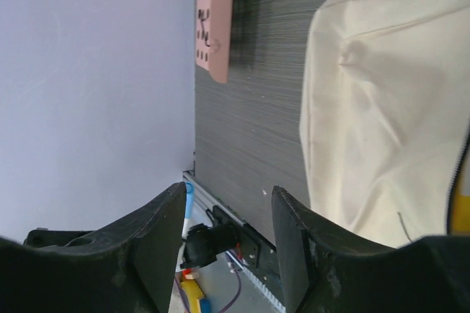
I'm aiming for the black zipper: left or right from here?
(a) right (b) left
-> (a)
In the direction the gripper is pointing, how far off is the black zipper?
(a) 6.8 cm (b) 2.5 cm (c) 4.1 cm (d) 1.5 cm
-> (b)
